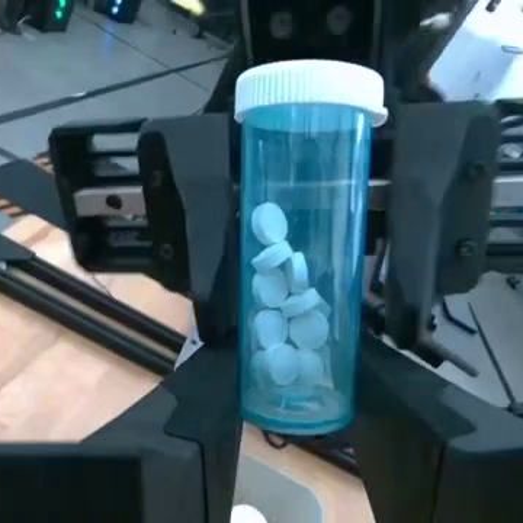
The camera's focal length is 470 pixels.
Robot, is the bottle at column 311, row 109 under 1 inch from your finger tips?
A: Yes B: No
B
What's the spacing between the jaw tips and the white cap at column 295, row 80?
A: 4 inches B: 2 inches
B
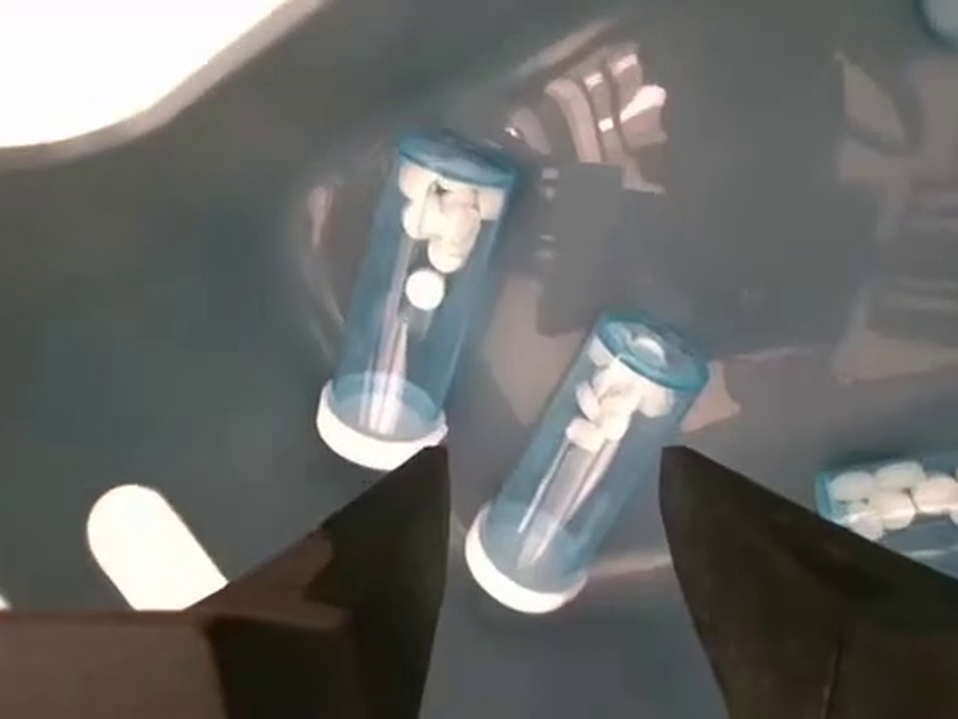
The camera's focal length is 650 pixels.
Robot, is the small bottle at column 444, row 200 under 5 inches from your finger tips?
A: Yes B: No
A
